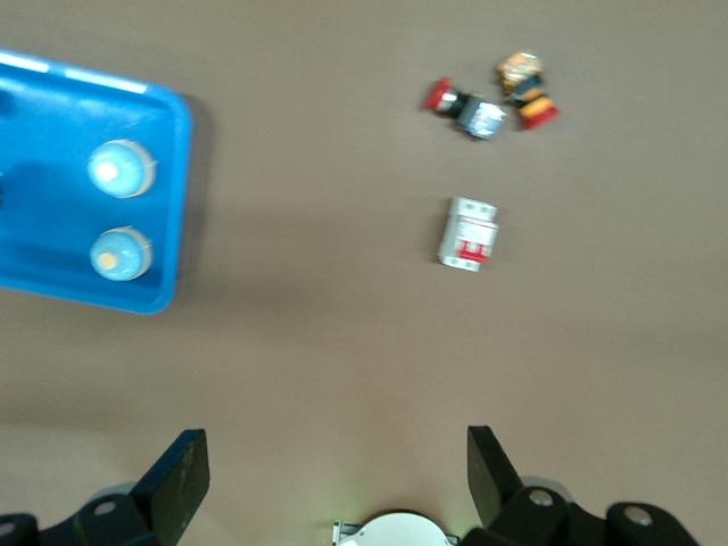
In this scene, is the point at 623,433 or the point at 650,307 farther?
the point at 623,433

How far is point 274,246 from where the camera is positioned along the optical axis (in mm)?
543

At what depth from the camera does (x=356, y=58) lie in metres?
0.485

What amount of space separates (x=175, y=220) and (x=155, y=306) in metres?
0.111

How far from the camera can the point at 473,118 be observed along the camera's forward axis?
1.558 feet

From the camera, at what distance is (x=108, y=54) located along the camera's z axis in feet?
1.586

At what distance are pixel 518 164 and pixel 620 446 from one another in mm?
432

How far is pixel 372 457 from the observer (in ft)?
2.059

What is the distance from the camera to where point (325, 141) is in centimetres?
50.9

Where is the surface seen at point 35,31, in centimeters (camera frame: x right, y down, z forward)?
(-36.1, -26.6, 47.7)

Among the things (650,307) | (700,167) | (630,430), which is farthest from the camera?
(630,430)

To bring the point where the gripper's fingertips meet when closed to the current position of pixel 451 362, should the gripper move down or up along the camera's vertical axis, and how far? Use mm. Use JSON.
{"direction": "down", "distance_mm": 57}

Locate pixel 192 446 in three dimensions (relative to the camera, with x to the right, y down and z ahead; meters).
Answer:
(-0.054, 0.053, 0.135)

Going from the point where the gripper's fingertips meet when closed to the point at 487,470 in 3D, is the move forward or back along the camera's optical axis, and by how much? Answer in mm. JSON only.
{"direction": "back", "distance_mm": 43}

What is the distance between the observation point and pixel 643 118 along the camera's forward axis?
50.3 centimetres

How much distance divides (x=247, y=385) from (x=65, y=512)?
0.362 meters

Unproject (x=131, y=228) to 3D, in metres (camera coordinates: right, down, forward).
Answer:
(-0.286, -0.057, 0.532)

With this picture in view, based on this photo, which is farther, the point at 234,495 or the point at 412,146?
the point at 234,495

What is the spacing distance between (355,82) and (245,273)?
26.3cm

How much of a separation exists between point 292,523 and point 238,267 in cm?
40.4

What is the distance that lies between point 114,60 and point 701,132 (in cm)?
67.5

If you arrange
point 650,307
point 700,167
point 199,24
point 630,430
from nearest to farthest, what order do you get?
point 199,24
point 700,167
point 650,307
point 630,430

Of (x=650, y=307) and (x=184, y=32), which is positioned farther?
(x=650, y=307)

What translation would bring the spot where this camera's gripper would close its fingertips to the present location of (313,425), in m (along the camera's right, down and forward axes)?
(-0.063, 0.151, 0.449)

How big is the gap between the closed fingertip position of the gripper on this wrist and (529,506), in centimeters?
8.0

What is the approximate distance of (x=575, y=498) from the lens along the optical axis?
648 millimetres

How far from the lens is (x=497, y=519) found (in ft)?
0.322
